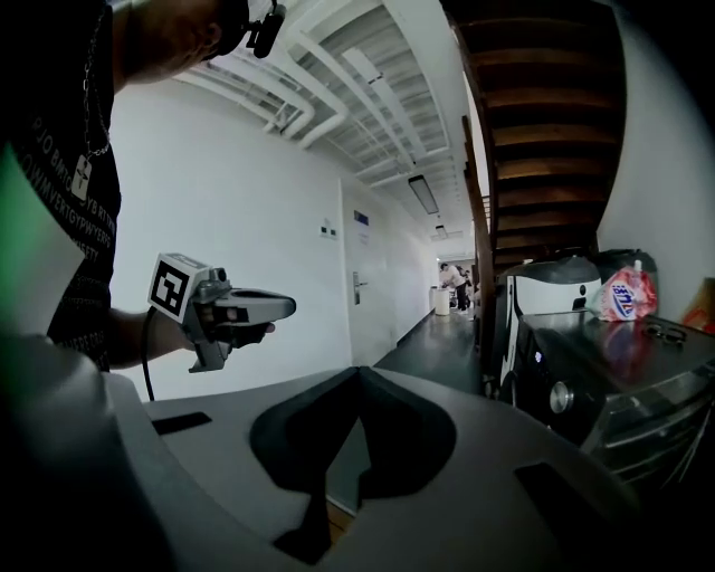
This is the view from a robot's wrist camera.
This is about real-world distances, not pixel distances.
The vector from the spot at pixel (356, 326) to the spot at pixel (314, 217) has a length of 1.13 m.
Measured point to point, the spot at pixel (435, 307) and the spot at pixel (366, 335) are 3.63 m apart.
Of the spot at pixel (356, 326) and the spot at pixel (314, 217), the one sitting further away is the spot at pixel (356, 326).
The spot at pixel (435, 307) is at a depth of 4.76 m.
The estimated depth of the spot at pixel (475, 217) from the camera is 1.67 m.
